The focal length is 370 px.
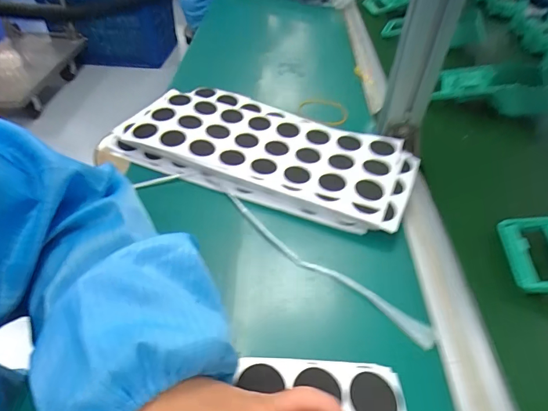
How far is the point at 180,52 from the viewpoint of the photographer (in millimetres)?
2348

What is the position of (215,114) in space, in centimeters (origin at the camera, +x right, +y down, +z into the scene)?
(-7.2, -11.3, 45.6)

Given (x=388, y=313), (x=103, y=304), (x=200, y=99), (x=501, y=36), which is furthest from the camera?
(x=501, y=36)

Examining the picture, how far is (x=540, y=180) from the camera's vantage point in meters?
0.48

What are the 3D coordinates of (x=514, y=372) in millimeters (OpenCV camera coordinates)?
(474, 331, 734)

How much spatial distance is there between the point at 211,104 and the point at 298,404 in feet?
1.23

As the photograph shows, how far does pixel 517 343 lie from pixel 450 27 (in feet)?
2.13

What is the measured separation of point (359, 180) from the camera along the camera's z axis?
1.234ft

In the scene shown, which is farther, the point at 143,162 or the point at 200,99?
the point at 200,99

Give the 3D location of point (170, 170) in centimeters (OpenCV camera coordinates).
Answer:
(-11.7, -4.0, 41.8)

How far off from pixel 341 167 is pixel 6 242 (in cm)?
30.0

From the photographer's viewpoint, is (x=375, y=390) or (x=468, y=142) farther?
(x=468, y=142)

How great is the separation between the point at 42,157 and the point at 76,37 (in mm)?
2208

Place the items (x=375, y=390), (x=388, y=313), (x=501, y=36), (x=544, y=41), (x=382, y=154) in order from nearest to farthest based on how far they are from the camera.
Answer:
1. (x=375, y=390)
2. (x=388, y=313)
3. (x=382, y=154)
4. (x=544, y=41)
5. (x=501, y=36)

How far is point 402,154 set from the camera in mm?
412

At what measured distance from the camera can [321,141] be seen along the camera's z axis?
0.43 m

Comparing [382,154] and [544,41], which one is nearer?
[382,154]

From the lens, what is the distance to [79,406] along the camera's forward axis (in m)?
0.18

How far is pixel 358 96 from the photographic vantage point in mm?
632

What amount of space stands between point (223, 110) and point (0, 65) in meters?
2.05

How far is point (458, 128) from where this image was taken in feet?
1.63

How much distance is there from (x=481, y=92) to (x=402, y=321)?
0.40m

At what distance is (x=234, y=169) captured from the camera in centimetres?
38.7
